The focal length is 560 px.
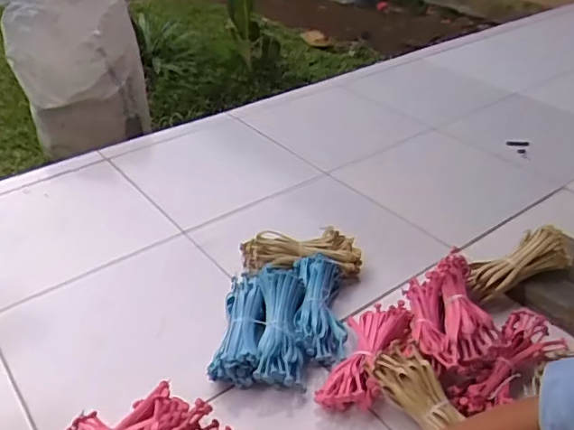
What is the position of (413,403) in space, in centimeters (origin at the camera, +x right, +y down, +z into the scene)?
(16.8, 24.9, 74.2)

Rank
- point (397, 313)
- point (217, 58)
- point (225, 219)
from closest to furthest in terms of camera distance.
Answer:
point (397, 313)
point (225, 219)
point (217, 58)

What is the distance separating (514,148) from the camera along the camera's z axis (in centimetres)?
139.6

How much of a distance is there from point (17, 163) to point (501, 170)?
60.19 inches

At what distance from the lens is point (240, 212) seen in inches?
48.02

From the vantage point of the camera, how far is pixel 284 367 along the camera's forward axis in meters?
0.826

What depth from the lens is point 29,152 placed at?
1.918 m

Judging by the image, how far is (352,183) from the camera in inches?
50.18

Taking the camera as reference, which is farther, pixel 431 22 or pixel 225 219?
pixel 431 22

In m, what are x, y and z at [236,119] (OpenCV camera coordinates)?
(-0.137, -0.261, 1.535)

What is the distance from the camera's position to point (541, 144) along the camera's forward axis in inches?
55.10

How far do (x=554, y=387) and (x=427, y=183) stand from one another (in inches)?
38.96

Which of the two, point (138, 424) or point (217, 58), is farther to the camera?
point (217, 58)

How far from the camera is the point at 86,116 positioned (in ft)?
5.142

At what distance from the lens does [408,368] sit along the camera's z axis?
2.511ft

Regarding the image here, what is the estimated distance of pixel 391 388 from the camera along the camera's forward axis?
0.770 meters

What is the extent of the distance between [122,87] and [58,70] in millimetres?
190

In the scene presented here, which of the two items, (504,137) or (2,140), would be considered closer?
(504,137)

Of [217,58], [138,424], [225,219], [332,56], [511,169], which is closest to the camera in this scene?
[138,424]

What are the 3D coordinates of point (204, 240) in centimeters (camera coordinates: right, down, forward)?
(-16.9, 5.3, 114.4)

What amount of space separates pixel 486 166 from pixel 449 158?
0.098 metres

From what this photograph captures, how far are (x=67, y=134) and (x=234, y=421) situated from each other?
1076mm
